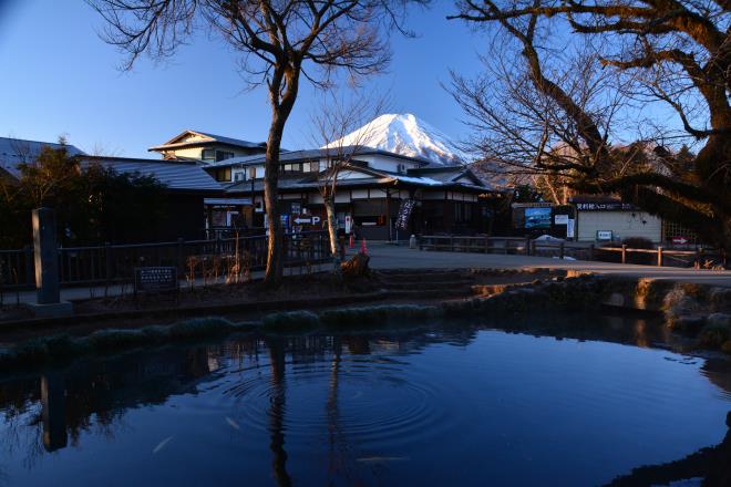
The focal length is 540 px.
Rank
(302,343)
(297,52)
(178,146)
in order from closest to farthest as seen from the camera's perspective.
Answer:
(302,343) → (297,52) → (178,146)

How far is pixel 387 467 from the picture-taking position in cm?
475

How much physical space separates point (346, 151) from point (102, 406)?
1482cm

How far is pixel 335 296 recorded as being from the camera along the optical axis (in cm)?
1275

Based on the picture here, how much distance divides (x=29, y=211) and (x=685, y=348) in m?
13.9

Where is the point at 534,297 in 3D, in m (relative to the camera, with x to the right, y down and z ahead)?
(4.27, 1.36, 13.59)

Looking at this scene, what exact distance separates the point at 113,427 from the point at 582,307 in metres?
11.5

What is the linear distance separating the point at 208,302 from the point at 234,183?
26638 mm

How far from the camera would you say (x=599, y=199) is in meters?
32.8

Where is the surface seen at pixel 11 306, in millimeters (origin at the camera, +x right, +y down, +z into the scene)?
(-6720, 1188, 10195)

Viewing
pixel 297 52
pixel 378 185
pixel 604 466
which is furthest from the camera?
pixel 378 185

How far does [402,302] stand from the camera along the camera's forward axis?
42.8ft

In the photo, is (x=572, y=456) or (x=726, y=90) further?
(x=726, y=90)

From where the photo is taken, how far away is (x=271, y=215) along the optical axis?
1243 centimetres

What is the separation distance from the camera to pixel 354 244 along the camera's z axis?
30.5 m

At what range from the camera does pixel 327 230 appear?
16.1 metres

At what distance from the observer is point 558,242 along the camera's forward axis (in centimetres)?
2377

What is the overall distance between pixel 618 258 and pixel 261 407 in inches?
751

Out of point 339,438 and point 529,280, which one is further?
point 529,280

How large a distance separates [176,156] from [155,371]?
1672 inches

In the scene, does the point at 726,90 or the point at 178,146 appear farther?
the point at 178,146

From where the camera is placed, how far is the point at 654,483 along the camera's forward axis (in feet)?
15.0

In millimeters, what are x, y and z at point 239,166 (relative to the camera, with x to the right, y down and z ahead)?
(-9205, -5637, 39312)
